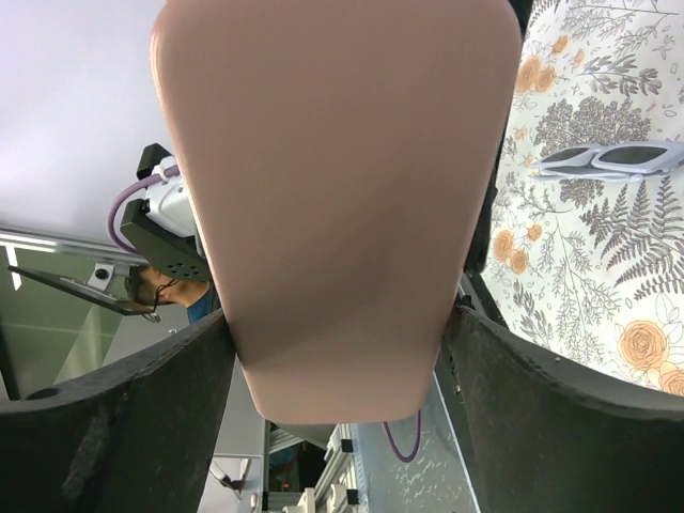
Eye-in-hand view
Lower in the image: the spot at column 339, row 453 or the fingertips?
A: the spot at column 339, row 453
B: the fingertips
A
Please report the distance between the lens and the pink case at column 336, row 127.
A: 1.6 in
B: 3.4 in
B
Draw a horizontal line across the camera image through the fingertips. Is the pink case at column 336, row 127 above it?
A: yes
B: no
A
